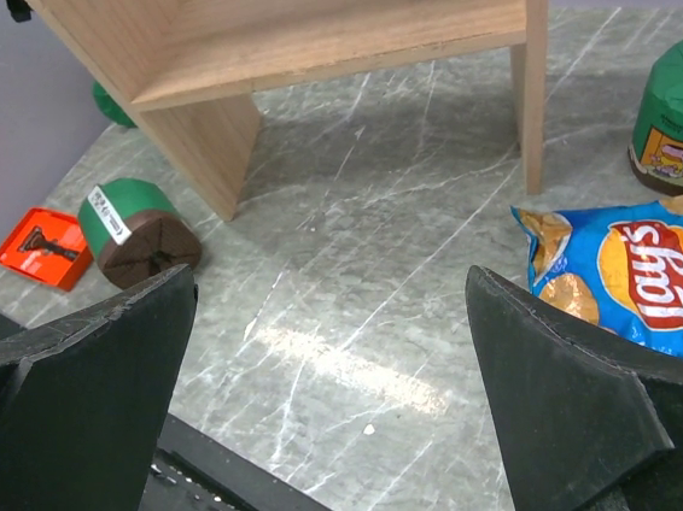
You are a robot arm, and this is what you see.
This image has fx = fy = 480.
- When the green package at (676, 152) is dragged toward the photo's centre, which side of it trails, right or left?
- right
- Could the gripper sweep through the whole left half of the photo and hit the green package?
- no
